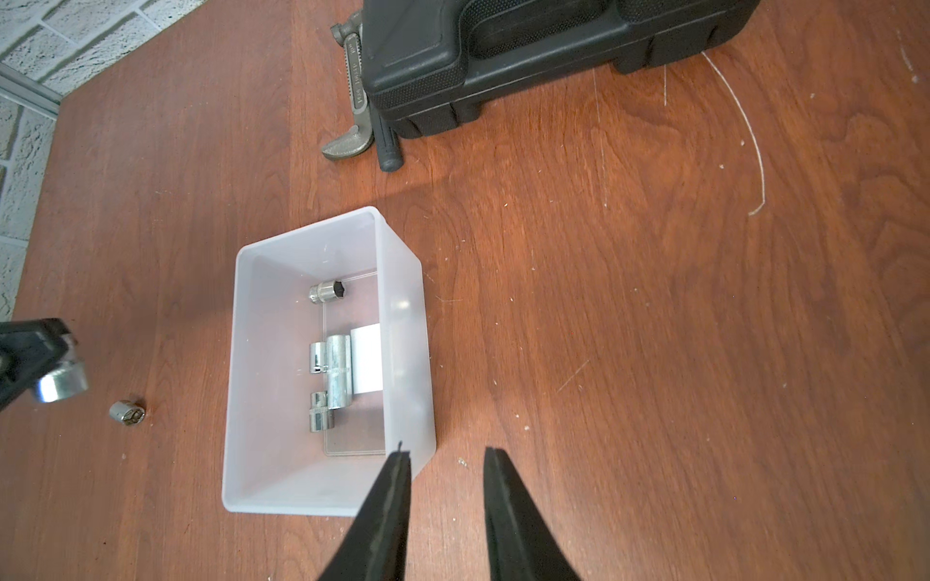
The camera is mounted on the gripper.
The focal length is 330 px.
Compute the x-y correction (tool frame, no approach) needed to point the gripper at the storage box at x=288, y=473. Report lengths in cm. Leave out the unit. Count left and down as positive. -> 10.8, 11.2
Estimate the distance from the camera to the storage box. Report lengths in cm. Leave out the unit. -> 21.6
